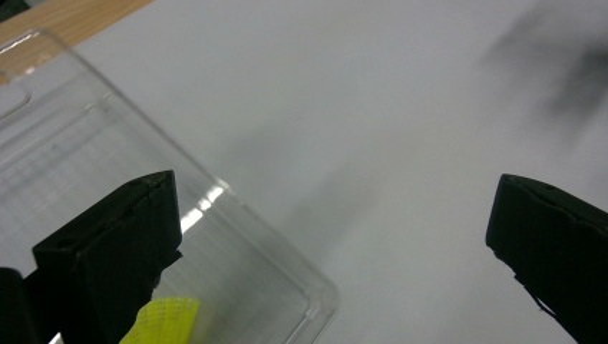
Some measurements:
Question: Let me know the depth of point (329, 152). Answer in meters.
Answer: 0.270 m

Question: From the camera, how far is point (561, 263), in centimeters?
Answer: 6.8 cm

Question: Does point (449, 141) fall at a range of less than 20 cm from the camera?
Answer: no

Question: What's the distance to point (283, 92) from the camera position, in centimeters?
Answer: 28.8 cm

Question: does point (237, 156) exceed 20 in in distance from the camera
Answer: no

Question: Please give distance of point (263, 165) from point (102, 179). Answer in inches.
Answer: 4.9 in

